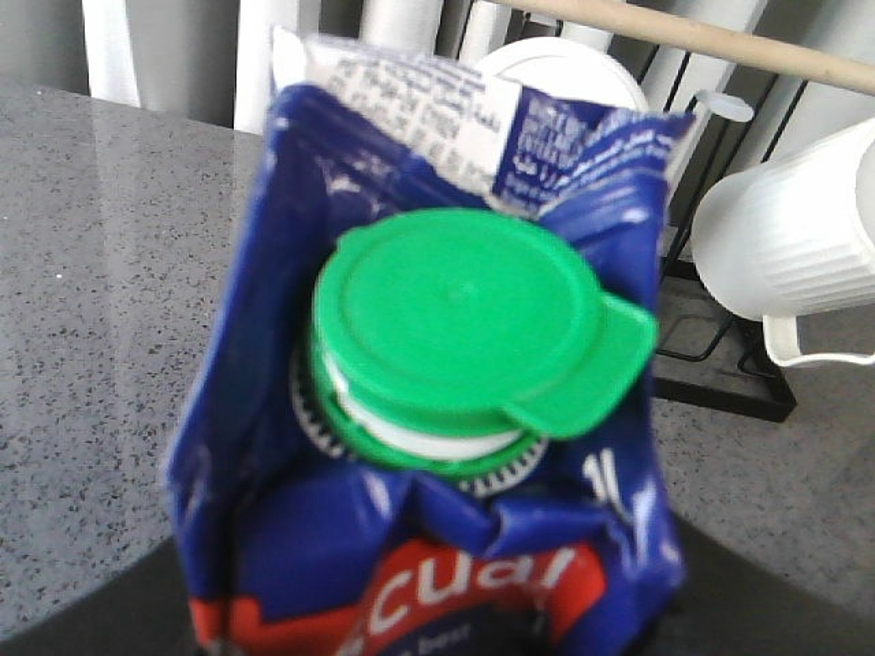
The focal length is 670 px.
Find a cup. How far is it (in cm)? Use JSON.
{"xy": [782, 242], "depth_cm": 29.4}
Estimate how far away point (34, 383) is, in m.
0.293
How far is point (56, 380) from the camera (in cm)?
29.7
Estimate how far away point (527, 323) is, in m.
0.065
